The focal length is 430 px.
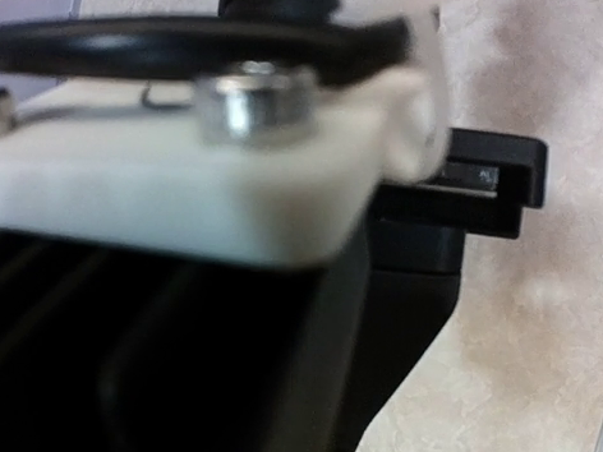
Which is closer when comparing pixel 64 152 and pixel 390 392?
pixel 64 152

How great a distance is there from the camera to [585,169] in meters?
0.330

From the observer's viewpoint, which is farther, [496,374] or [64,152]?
[496,374]

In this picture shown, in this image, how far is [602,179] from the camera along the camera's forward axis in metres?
0.323

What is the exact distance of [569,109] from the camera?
0.335 m

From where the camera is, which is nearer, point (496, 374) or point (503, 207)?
point (503, 207)

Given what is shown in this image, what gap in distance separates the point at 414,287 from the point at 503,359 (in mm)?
329

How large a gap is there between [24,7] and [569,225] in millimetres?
748

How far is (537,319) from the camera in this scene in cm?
34.2

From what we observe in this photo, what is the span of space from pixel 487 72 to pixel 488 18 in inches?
2.25

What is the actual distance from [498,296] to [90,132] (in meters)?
0.384

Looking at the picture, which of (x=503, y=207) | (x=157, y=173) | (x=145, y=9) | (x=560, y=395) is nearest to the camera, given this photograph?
(x=157, y=173)

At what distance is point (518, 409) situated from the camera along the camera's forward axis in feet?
1.125

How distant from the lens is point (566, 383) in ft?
1.075

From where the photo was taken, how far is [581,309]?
0.327 m

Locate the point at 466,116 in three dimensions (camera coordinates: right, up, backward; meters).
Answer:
(0.151, 0.100, -0.370)

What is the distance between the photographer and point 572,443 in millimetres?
319

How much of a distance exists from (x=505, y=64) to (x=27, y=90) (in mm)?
629

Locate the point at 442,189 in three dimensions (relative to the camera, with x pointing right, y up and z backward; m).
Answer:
(0.028, 0.007, -0.084)

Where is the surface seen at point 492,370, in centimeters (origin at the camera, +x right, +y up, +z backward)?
(17.5, -12.8, -35.4)

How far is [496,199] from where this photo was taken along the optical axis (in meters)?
0.082

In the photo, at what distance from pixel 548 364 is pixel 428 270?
0.340 m

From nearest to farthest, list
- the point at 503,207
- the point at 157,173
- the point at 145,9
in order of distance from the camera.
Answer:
the point at 157,173
the point at 503,207
the point at 145,9
